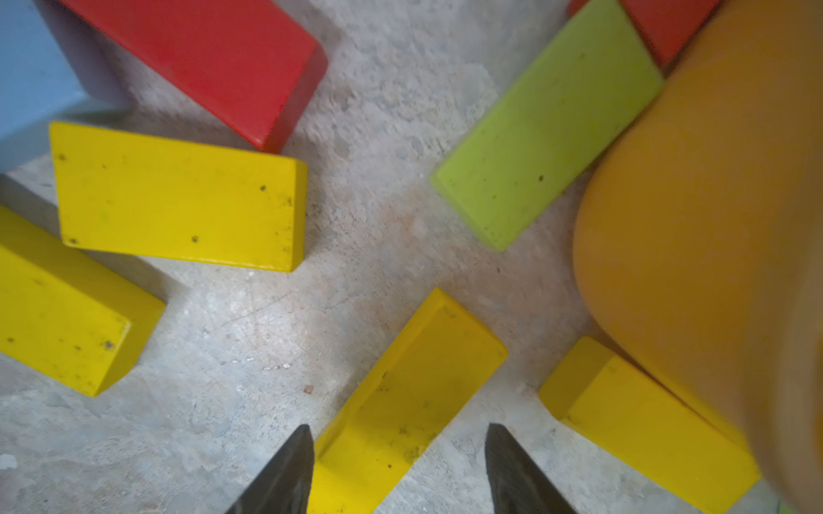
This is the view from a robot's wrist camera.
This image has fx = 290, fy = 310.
Query: Relative to where the hand is now, is the yellow bar near 78,318 left or right? Use a full sentence.
Result: Compared with the jaws, the yellow bar near 78,318 is off to the left.
Query: Project the fingertip-to-yellow bar near 78,318 vector onto the approach axis: how long is it? Use a full sentence.
Result: The remaining forward travel before the fingers are even with the yellow bar near 78,318 is 0.6 centimetres.
Query: Tell me how the hand must move, in its own frame, to be at the yellow block near 158,197. Use a full sentence.
Result: I can touch the yellow block near 158,197 with my fingertips by moving 6.6 centimetres left, 7.0 centimetres up and 1.5 centimetres forward.
Query: Should the gripper go up or down in the onboard camera view so it's aimed squarely at the yellow bar near 78,318? Use a full sentence.
Result: The gripper, to aim squarely at the yellow bar near 78,318, must move in the image up.
